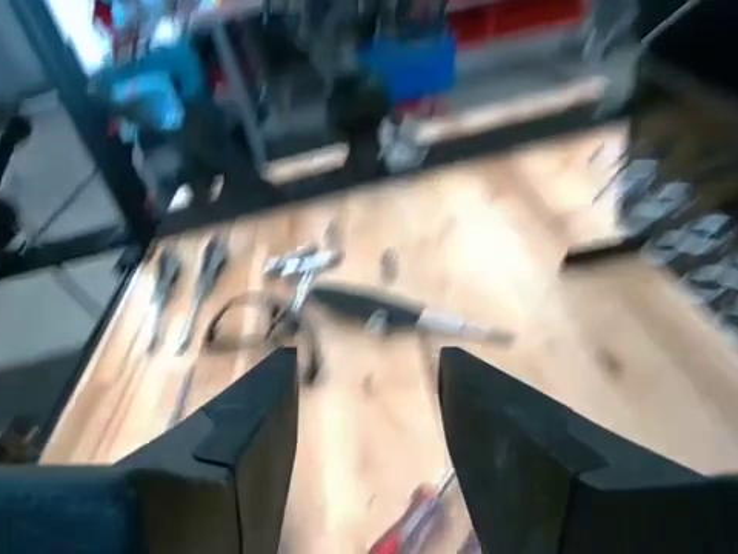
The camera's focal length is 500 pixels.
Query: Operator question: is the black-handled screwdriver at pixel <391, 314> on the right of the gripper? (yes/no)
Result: yes
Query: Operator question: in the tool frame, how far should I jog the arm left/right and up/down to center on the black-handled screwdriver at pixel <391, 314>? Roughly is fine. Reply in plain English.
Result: In gripper coordinates, pointing the fingers straight at the black-handled screwdriver at pixel <391, 314> calls for a shift of 5 cm to the right and 14 cm down.
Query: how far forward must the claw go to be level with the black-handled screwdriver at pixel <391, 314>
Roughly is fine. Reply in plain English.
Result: In the gripper's forward direction, the gap from the tips to the black-handled screwdriver at pixel <391, 314> measures 33 cm.
